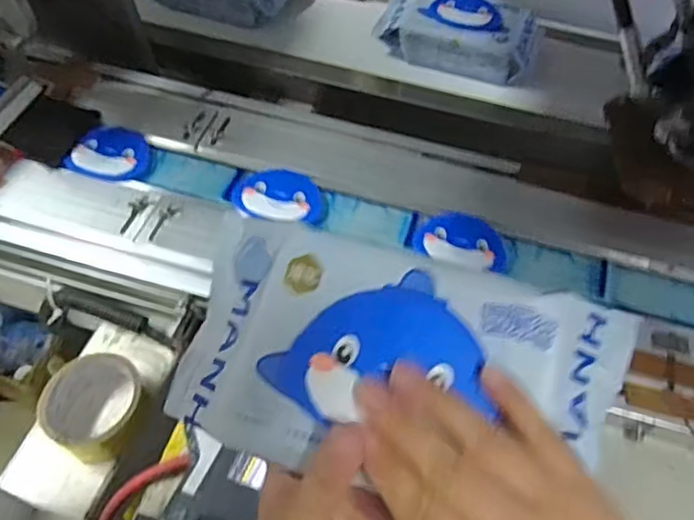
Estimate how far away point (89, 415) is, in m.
0.579
